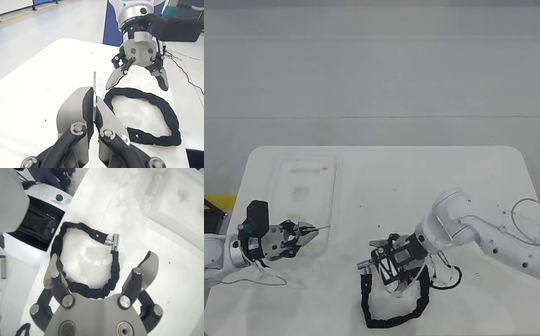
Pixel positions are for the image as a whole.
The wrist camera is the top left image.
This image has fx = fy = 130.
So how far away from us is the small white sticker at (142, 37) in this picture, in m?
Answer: 0.28
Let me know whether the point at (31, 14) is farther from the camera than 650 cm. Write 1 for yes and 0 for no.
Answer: 0
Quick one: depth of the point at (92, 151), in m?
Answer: 0.28
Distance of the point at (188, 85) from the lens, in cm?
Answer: 167
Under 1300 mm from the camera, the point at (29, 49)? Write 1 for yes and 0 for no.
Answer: 0
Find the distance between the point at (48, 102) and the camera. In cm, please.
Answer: 38
